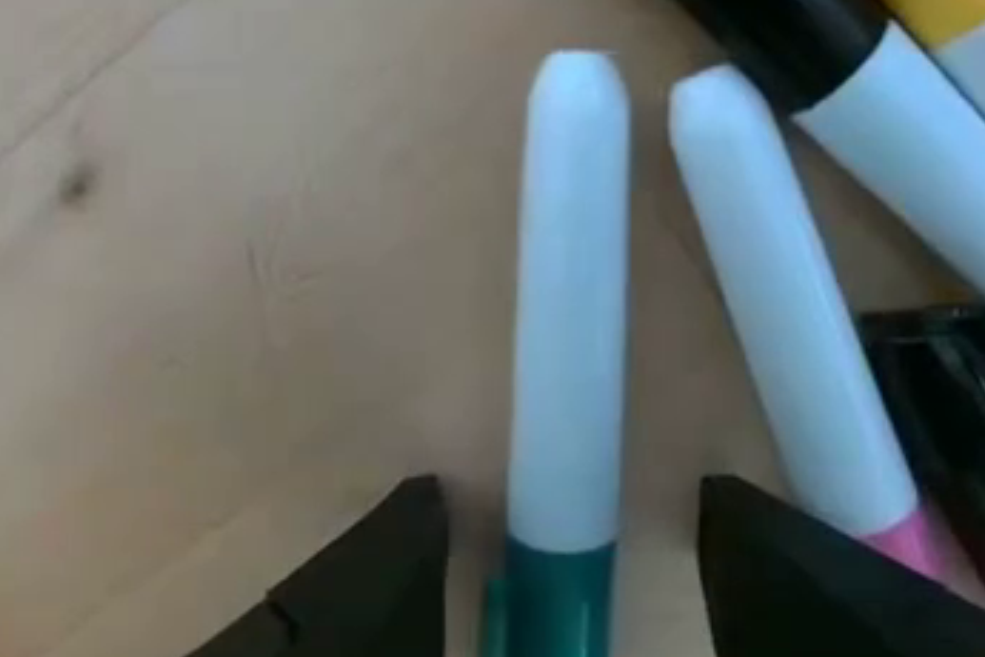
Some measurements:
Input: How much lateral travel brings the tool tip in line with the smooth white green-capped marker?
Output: 0.1 inches to the left.
